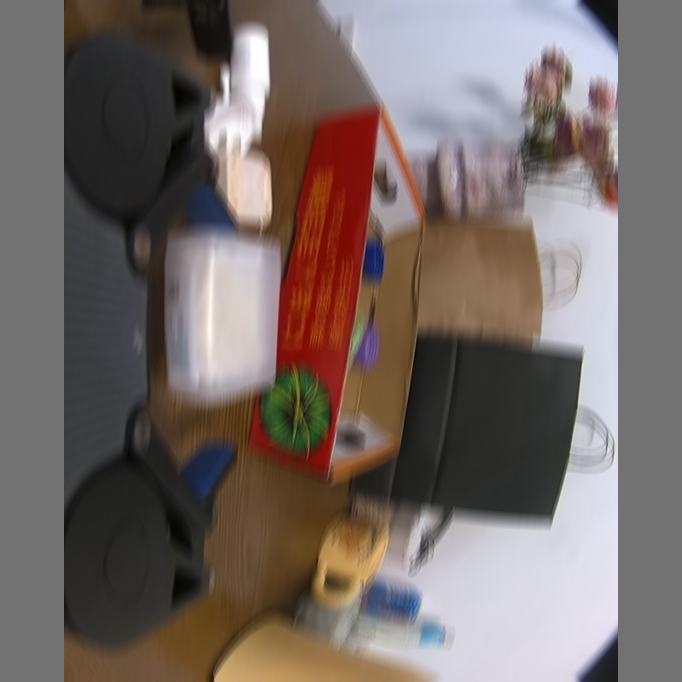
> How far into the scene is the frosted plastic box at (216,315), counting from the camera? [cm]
11.6 centimeters.
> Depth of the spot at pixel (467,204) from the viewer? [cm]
44.3 centimeters.
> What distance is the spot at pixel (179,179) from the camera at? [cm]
6.6 centimeters.
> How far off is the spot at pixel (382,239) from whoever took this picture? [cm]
46.1 centimeters.
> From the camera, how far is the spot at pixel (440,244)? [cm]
48.3 centimeters.
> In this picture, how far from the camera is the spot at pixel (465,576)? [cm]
43.6 centimeters.
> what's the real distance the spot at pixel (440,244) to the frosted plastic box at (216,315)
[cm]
47.3 centimeters.
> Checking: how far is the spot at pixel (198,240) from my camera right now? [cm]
10.8 centimeters.
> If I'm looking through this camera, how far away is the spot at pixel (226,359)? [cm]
12.2 centimeters.
